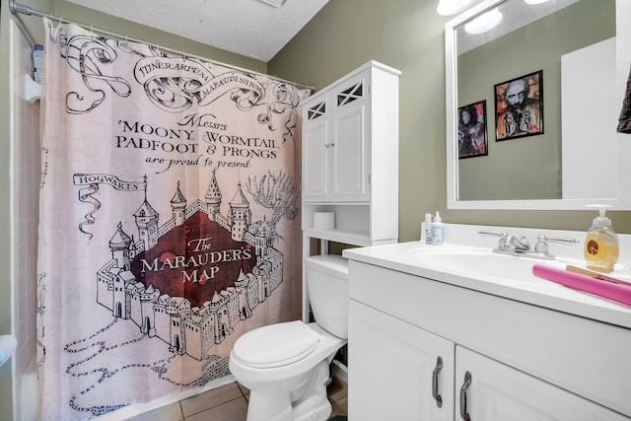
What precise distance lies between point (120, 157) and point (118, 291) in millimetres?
696

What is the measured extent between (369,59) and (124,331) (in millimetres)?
2016

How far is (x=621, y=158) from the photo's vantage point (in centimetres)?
79

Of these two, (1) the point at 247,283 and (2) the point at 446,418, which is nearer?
(2) the point at 446,418

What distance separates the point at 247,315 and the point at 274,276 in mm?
296

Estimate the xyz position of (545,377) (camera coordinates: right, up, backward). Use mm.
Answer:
(461, -334, -536)

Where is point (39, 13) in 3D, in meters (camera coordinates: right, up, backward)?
(-1.24, 0.89, -1.21)

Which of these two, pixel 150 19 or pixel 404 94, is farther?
pixel 150 19

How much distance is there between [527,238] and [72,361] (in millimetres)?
2054

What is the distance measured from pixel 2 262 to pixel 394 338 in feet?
5.09

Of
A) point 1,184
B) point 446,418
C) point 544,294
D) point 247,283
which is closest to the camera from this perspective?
point 544,294

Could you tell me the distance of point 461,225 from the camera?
1.12m

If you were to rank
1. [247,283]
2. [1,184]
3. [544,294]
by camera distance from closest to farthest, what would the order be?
[544,294], [1,184], [247,283]

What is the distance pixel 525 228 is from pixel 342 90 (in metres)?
1.04

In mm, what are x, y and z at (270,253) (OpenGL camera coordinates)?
(-305, -295, -1818)

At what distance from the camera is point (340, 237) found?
1451 millimetres

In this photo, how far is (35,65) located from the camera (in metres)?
1.30

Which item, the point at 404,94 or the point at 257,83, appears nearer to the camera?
the point at 404,94

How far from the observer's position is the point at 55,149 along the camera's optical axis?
126 cm

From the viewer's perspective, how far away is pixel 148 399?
1.46m

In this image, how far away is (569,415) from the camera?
51 cm

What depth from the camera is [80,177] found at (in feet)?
4.29

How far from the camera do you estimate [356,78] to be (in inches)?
52.8
